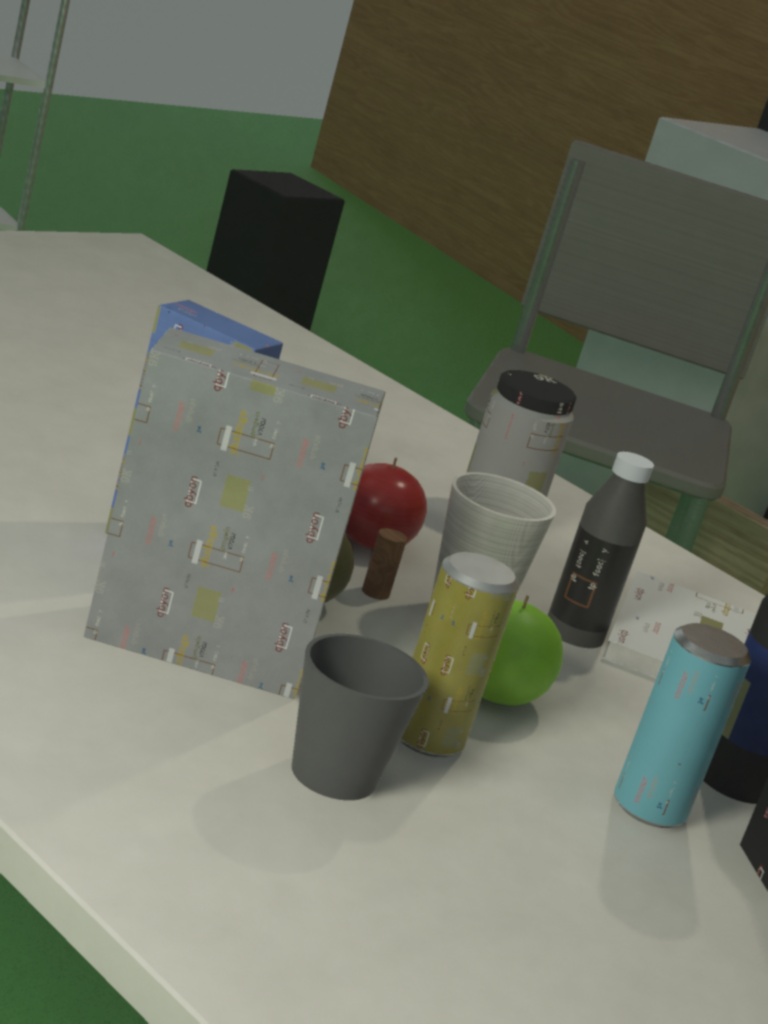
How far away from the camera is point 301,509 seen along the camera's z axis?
113.9 centimetres

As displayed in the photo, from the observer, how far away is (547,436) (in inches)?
60.20

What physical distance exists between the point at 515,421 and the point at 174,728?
529 millimetres

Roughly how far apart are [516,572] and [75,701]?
1.265 feet

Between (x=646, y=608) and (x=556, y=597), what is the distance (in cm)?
10.3

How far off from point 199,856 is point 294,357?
96.2 cm

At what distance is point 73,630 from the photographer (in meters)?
1.195

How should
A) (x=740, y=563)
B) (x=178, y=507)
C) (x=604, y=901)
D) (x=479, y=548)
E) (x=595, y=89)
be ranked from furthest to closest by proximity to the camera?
(x=595, y=89), (x=740, y=563), (x=479, y=548), (x=178, y=507), (x=604, y=901)

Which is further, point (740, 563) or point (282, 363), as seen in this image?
point (740, 563)

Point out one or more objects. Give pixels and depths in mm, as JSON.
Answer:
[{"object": "bottle", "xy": [602, 554], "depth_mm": 1367}, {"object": "cup", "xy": [351, 721], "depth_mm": 1057}]

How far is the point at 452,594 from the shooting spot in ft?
3.696

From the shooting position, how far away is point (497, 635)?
1.141 meters

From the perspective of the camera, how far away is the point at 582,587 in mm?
1380

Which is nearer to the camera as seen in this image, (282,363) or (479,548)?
(282,363)

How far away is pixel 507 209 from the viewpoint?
545.5 centimetres

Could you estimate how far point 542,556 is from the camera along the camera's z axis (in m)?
1.554

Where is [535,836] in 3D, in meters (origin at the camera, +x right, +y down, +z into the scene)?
(0.098, 0.209, 1.113)

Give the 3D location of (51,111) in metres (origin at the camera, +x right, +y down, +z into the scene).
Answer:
(-1.166, -1.404, 6.057)
